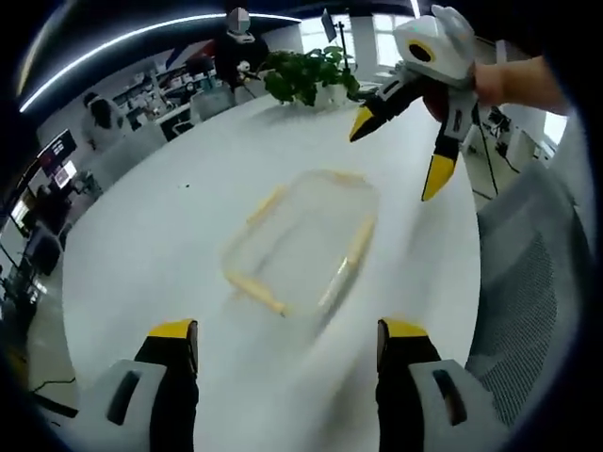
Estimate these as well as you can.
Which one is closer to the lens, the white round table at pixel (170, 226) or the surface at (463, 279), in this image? the surface at (463, 279)
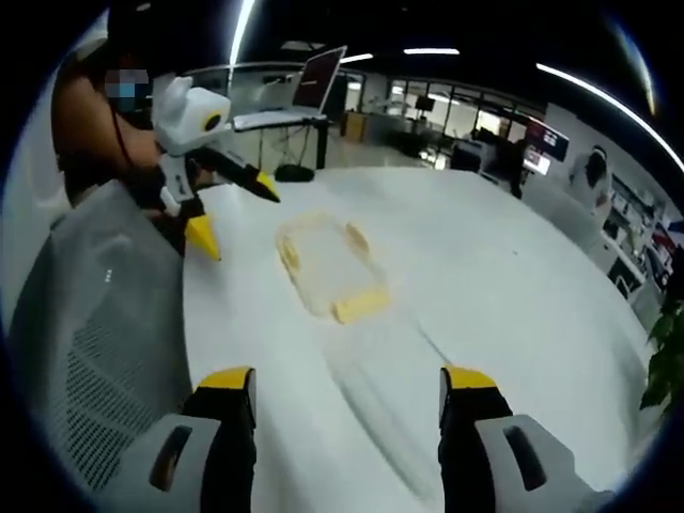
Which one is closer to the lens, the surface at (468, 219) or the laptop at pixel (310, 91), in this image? the surface at (468, 219)
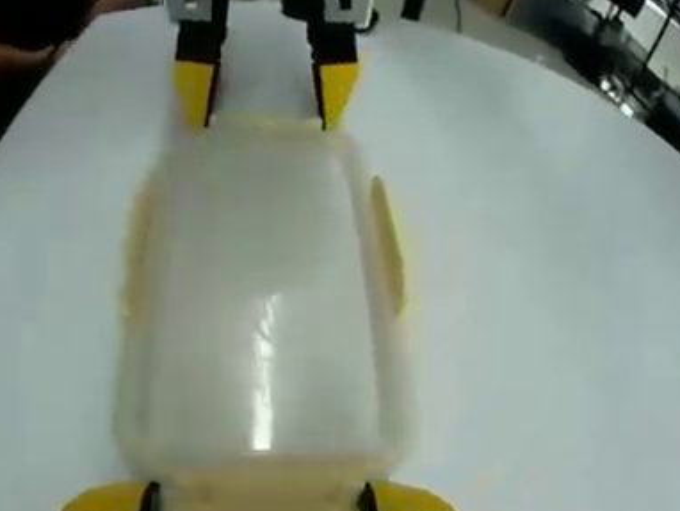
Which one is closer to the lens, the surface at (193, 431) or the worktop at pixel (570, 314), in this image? the surface at (193, 431)
